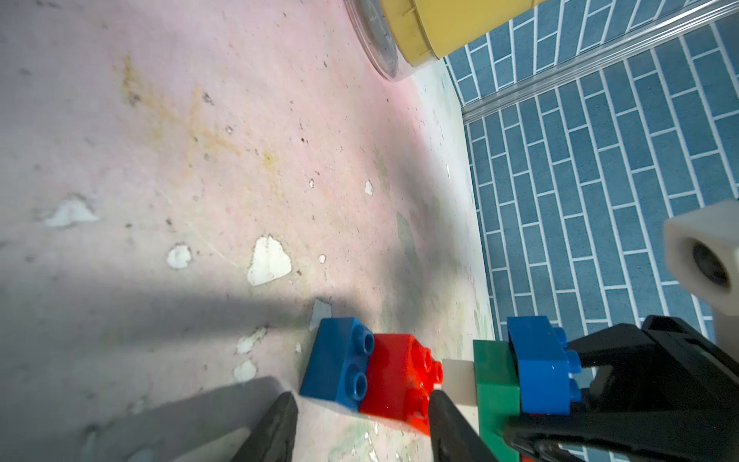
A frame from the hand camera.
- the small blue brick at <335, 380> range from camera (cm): 9.4
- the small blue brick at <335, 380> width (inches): 0.9
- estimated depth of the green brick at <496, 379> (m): 0.129
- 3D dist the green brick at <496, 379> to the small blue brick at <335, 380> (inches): 3.4
